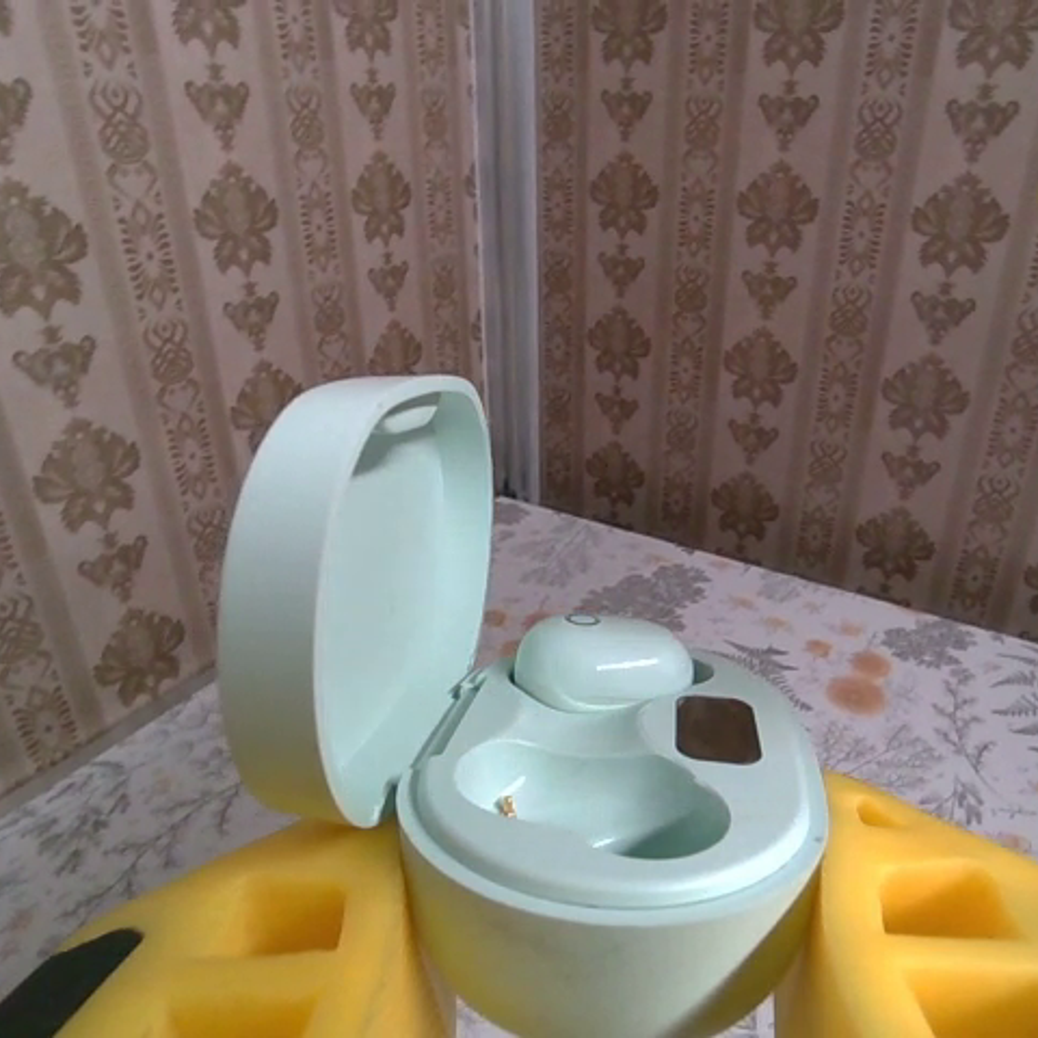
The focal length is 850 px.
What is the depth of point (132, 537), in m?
0.557
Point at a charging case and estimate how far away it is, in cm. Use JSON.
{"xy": [613, 863], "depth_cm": 6.3}
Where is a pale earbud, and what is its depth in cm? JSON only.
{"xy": [578, 660], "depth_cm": 9.3}
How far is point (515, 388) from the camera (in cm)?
86.0
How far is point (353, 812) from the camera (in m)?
0.068
